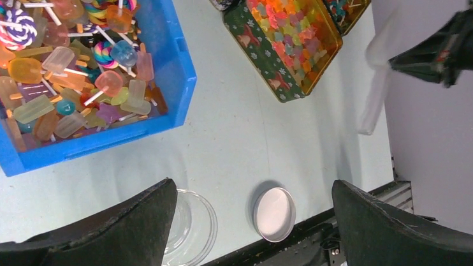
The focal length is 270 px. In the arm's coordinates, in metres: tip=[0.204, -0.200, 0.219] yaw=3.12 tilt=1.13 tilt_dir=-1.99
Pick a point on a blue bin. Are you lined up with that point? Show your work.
Blue bin: pixel (161, 35)
Spot straight below the gripper: (136, 183)
Offset right in the picture: about -0.010 m (measured in the arm's xy plane; from this camera angle, the point appears right of the landing spot)
Offset up in the picture: about 0.134 m
Picture right, in the arm's axes = (cos(yaw), sin(yaw)) = (cos(3.12), sin(3.12)) = (-1.000, 0.022)
Picture up, in the arm's axes = (-sin(yaw), cos(yaw)) = (-0.022, -1.000)
Move = offset right * picture right + offset up * picture up = -0.010 * (-1.000, 0.022) + 0.134 * (-0.022, -1.000) = (0.007, -0.134) m
New position = tip + move = (0.204, -0.200) + (0.007, -0.134) = (0.211, -0.334) m
Length of the move = sqrt(0.007^2 + (-0.134)^2) = 0.134 m
Lined up (within 0.02 m)? 0.134 >= 0.02, so no
